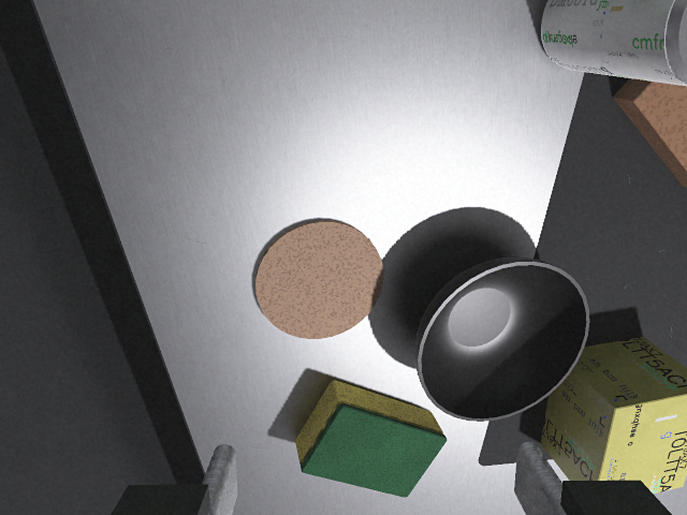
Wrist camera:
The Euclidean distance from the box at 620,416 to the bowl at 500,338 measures 11 centimetres.
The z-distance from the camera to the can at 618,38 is 30 centimetres.
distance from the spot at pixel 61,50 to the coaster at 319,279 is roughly 22 centimetres
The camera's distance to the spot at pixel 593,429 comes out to 46 centimetres.
